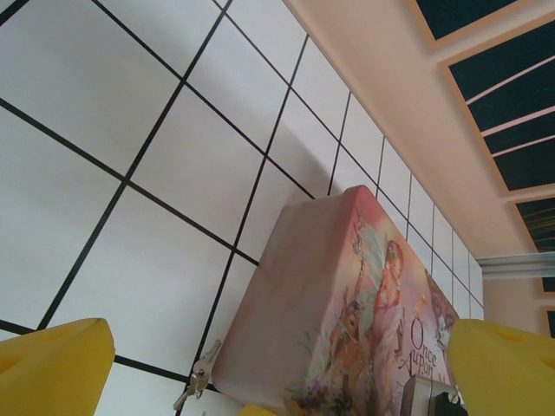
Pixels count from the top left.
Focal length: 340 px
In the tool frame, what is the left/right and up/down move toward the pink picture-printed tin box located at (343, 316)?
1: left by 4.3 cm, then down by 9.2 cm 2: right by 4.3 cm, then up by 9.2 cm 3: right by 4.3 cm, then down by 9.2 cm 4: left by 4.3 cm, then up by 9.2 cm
3
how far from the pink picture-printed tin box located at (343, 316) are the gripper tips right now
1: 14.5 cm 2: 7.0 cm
1
